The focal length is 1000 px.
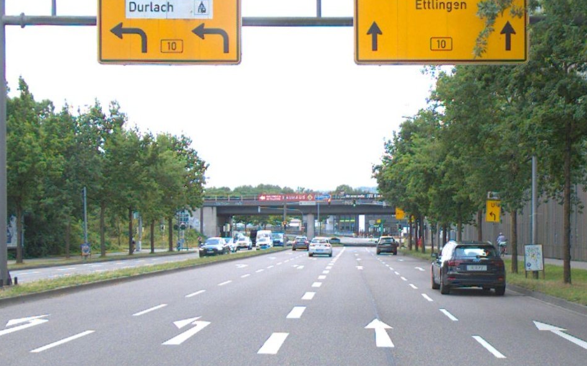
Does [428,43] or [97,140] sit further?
[97,140]

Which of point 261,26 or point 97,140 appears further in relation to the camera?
point 97,140

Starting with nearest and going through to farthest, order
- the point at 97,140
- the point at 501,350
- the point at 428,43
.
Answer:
the point at 501,350
the point at 428,43
the point at 97,140

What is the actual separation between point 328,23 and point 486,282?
7.89 meters

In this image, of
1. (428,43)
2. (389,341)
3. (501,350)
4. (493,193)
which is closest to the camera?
(501,350)

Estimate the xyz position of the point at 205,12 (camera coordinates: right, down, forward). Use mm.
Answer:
(-1971, -3667, 23159)

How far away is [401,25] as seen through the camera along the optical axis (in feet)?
75.2

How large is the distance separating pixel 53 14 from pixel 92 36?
1116mm

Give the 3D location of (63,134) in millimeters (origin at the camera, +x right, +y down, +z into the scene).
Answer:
(-15611, -3075, 69977)

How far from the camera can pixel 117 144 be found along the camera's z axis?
78915 mm

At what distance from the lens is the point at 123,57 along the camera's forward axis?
23.3m

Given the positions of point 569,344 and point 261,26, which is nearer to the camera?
point 569,344

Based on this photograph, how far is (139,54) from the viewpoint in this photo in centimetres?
2323

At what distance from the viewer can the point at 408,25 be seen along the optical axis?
22.9 m

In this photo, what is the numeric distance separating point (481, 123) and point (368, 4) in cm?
1933

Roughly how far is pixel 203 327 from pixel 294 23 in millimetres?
8911

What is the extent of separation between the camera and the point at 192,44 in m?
23.1

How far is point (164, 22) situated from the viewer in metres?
23.2

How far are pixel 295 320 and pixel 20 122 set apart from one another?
152 ft

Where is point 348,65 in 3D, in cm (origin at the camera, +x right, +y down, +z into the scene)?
(127, -259, 2330)

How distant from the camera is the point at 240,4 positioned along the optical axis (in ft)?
76.0

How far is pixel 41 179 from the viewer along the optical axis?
69.4 meters

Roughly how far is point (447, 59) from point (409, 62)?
2.89 ft
